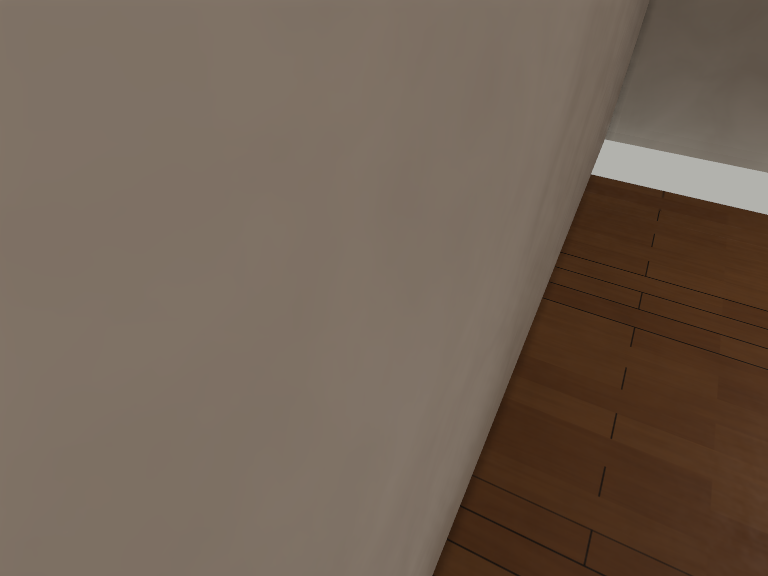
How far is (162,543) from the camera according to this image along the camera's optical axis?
0.200 metres

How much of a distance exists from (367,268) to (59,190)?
19.8 centimetres

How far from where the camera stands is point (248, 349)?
21.2 cm

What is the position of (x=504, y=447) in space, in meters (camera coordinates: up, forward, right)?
(-0.642, 2.008, 0.485)

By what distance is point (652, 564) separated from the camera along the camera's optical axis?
1.701 metres

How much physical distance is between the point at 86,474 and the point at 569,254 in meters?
2.880

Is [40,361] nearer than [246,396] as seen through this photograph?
Yes

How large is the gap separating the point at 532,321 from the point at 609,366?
394mm

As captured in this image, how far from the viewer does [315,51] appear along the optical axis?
18.8 centimetres

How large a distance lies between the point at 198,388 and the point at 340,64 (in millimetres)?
142

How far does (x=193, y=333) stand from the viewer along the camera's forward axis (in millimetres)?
176

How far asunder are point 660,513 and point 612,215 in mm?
1784

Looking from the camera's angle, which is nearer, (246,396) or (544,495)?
(246,396)

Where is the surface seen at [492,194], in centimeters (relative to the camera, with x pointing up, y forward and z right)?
(10.8, 57.5, 12.5)

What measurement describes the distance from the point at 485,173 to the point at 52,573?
0.459 meters

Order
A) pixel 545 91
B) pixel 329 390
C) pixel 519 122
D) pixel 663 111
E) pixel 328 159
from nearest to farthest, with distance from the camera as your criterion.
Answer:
1. pixel 328 159
2. pixel 329 390
3. pixel 519 122
4. pixel 545 91
5. pixel 663 111

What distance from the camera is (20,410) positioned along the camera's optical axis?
0.411 feet

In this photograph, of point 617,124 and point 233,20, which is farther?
point 617,124

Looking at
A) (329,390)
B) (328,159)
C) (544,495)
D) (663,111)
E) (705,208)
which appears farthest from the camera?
(663,111)

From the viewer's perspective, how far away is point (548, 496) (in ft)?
6.130

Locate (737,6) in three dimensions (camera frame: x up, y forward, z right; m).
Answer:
(1.589, 2.817, 1.995)

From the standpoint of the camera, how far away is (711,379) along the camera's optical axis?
7.231 feet

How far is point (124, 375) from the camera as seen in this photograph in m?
0.153
